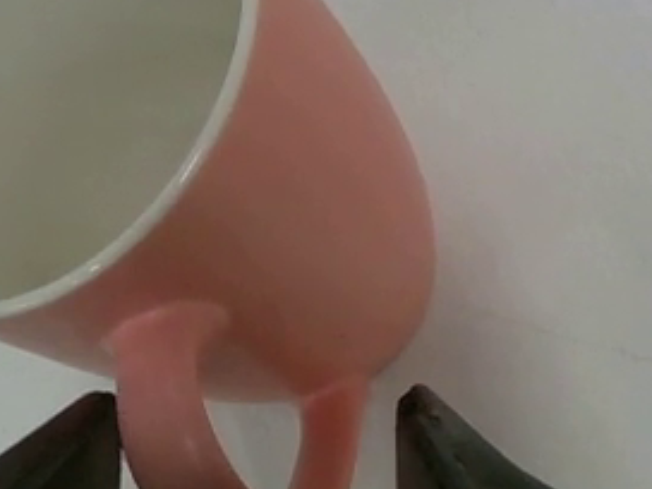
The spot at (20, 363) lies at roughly 26.2 cm from the camera.
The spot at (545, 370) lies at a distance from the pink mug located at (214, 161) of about 10.0 cm.
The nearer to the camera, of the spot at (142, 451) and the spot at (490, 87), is the spot at (142, 451).
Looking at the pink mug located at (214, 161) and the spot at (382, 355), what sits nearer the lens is the pink mug located at (214, 161).
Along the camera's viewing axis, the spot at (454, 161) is 22.1 cm out.
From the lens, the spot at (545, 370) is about 19.3 cm away.
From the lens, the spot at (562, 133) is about 21.1 cm away.
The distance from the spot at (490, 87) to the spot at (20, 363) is 14.8 cm.
